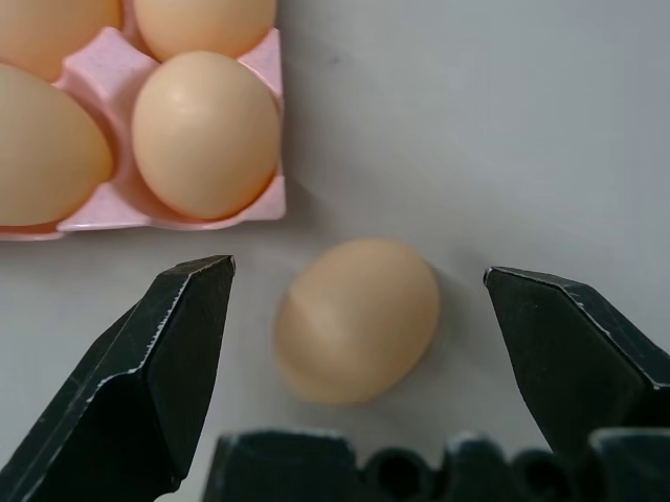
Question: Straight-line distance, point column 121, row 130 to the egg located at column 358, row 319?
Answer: approx. 0.086 metres

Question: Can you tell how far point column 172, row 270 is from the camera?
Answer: approx. 0.081 metres

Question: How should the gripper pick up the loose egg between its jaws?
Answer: Close the jaws slowly and squeeze only lightly, because the shell can crack easily.

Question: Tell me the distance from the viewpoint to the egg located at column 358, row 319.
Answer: approx. 0.096 metres

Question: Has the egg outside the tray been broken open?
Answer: No, its shell looks whole.

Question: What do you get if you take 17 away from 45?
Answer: It's 28

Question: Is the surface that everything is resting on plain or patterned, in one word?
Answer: Plain

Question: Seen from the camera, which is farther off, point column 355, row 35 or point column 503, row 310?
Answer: point column 355, row 35

